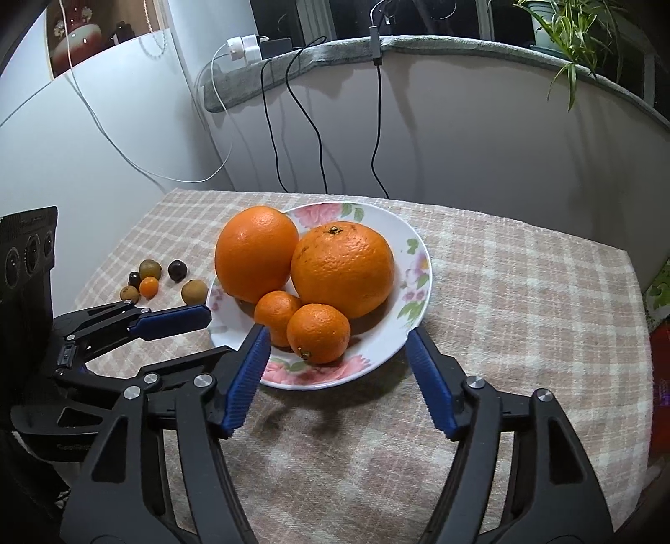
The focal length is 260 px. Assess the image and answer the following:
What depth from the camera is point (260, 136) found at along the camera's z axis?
19.79 inches

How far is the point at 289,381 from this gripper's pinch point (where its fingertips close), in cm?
4.4

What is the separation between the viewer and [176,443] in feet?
0.45

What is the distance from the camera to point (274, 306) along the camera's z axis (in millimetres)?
166

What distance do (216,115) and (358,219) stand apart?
1.661ft

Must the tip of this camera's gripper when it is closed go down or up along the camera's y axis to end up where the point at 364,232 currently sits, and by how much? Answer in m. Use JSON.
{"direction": "up", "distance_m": 0.057}

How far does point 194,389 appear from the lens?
6.6cm

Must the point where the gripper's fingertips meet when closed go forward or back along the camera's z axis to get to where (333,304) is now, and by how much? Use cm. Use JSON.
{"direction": "forward", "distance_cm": 2.9}

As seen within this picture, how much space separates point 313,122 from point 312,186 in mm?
154

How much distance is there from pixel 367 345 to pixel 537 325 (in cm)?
13.9

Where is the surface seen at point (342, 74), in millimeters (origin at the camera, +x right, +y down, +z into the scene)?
(9, -313, 342)

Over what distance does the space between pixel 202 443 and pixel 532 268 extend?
262 mm

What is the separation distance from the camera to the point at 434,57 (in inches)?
10.41

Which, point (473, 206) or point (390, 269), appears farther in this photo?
point (473, 206)

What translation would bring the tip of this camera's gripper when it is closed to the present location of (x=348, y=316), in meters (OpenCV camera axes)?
(0.006, -0.002, 0.037)

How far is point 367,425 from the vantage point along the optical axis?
13.9cm

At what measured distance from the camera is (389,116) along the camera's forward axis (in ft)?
1.23

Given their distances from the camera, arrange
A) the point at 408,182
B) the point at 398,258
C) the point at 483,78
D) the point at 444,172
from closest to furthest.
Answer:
the point at 398,258 → the point at 483,78 → the point at 444,172 → the point at 408,182

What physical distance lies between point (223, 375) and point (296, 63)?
0.47 meters

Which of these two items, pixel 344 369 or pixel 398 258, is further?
pixel 398 258

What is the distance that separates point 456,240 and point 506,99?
261 millimetres

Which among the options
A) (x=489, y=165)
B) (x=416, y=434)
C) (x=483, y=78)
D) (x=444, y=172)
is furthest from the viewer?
(x=444, y=172)

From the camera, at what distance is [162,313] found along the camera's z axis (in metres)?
0.14

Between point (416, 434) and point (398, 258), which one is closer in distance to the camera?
point (416, 434)

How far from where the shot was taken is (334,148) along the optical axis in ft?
1.53

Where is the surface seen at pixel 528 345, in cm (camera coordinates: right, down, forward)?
(14.3, 6.1, 14.7)

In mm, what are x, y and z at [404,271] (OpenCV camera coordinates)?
(50, 6, 189)
